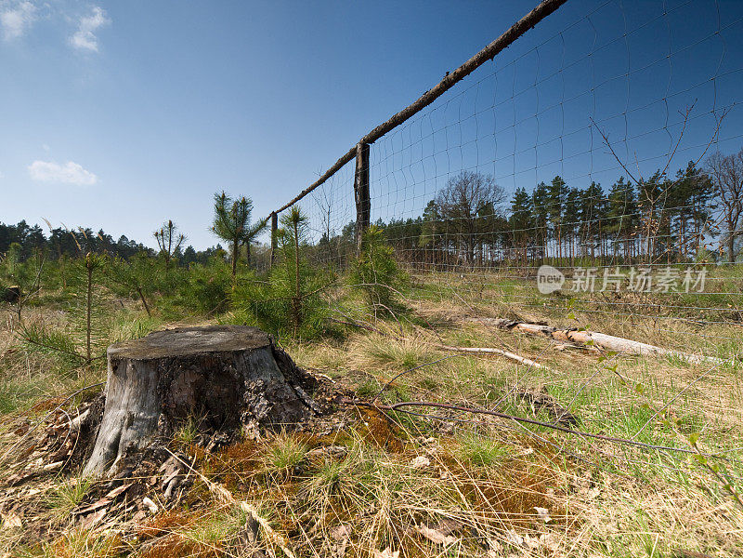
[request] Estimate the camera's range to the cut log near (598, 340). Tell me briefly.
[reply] Its depth is about 2.94 metres.
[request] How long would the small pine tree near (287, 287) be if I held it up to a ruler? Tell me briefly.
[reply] around 1.01 metres
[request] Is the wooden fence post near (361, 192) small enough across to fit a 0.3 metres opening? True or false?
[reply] True
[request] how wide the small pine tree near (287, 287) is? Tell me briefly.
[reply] It's about 0.67 metres across.
